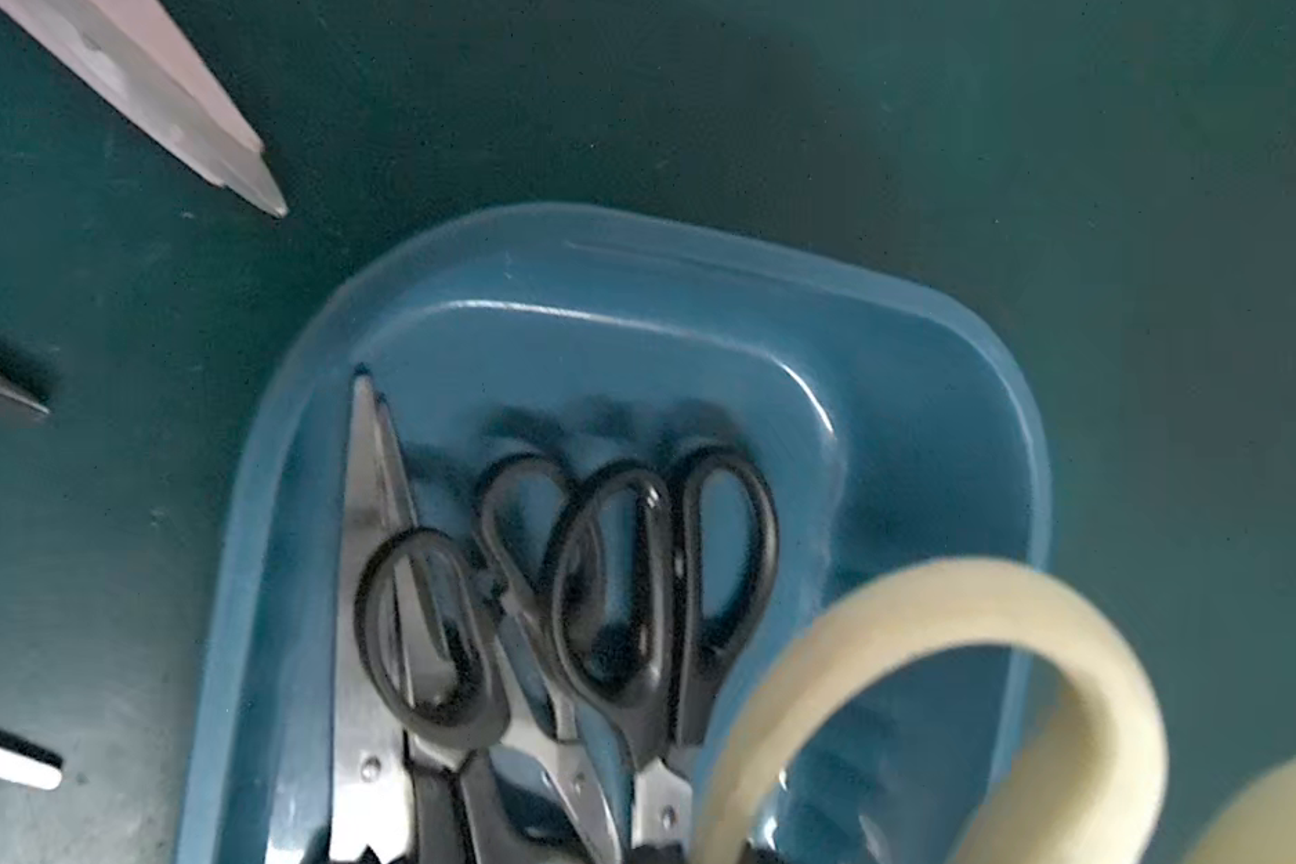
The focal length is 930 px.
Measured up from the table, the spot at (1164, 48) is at 0.0 cm.
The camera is 20.9 cm above the table.
